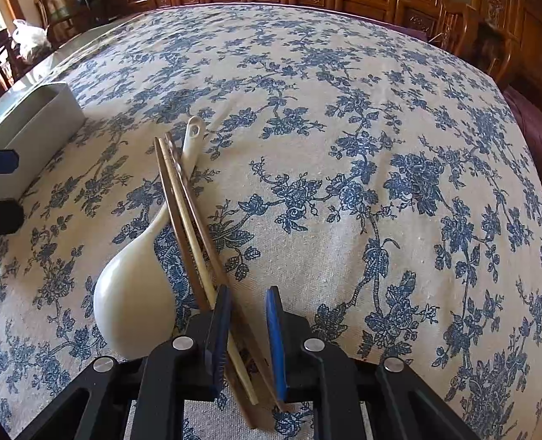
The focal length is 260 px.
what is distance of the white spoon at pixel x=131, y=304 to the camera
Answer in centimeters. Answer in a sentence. The camera is separated from the white spoon at pixel x=131, y=304 by 10 centimeters.
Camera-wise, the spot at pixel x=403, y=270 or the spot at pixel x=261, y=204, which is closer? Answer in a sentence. Of the spot at pixel x=403, y=270 and the spot at pixel x=261, y=204, the one in front from the camera's view is the spot at pixel x=403, y=270.
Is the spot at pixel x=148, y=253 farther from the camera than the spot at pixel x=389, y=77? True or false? false
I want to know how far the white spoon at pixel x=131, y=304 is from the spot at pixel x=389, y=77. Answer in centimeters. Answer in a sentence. Going straight from the white spoon at pixel x=131, y=304 to the spot at pixel x=389, y=77 covers 34 centimeters.
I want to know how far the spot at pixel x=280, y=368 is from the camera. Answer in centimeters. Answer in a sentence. The camera sees the spot at pixel x=280, y=368 at a depth of 7 centimeters.
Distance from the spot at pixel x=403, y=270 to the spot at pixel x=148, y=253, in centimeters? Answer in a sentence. A straight line from the spot at pixel x=148, y=253 to the spot at pixel x=403, y=270 would be 14 centimeters long.
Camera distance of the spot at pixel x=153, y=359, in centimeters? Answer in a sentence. The depth of the spot at pixel x=153, y=359 is 6 centimeters.
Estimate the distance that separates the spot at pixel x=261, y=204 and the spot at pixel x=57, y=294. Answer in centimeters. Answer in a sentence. The distance of the spot at pixel x=261, y=204 from the spot at pixel x=57, y=294 is about 16 centimeters.
